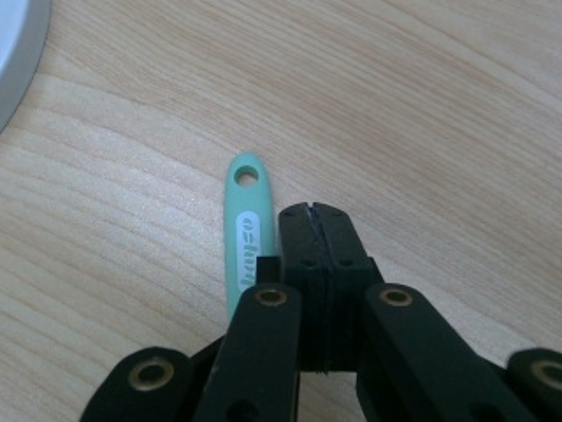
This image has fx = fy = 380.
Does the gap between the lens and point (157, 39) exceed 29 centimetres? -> No.
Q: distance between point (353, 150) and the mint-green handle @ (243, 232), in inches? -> 1.9 inches.
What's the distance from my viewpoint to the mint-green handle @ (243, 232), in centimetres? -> 11.4 centimetres.
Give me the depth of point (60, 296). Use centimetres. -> 11.4 centimetres.
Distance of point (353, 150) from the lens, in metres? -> 0.129 metres.
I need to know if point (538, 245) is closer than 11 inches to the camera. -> Yes.
